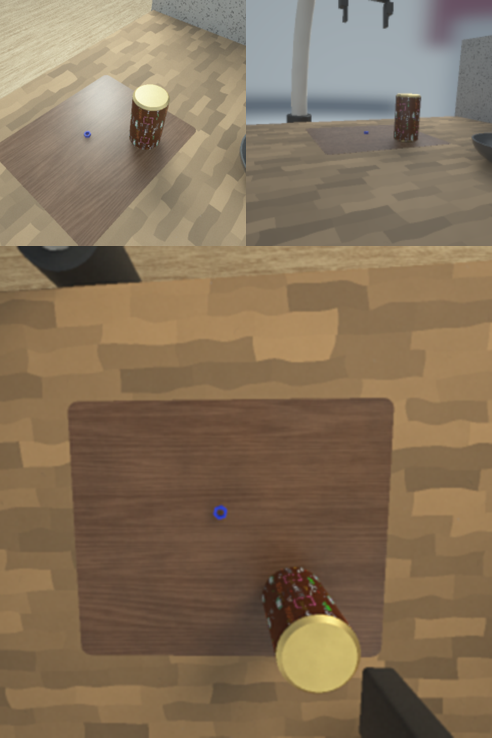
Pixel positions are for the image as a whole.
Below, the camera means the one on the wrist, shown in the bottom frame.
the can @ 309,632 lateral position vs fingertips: 8cm to the right
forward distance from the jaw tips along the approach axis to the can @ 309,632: 18cm
